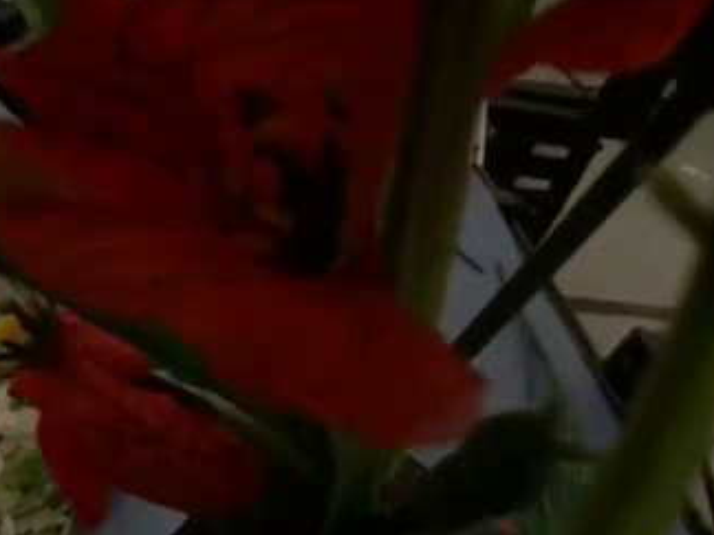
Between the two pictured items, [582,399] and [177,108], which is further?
[582,399]

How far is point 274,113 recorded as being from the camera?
0.070 m

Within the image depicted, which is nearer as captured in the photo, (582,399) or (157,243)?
(157,243)

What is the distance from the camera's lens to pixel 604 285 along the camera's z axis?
238.3 centimetres

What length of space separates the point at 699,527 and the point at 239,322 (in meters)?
0.462

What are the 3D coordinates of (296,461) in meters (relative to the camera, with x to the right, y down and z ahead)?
(-0.007, 0.023, 0.083)

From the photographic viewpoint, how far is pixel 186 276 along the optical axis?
68mm

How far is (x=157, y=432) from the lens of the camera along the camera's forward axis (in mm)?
88

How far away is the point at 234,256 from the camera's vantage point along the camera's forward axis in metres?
0.071

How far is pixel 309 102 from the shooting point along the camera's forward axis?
0.069 m

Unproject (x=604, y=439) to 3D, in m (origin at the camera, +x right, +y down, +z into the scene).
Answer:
(0.160, 0.113, 0.484)

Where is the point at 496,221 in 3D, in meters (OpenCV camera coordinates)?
(0.122, -0.040, 0.668)

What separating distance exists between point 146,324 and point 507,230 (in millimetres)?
611

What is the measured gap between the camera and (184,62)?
0.070 meters

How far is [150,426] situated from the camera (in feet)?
0.289

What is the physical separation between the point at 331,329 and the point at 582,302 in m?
2.301

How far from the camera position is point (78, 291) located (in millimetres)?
67

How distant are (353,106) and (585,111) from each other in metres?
0.890

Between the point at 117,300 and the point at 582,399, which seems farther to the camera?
the point at 582,399
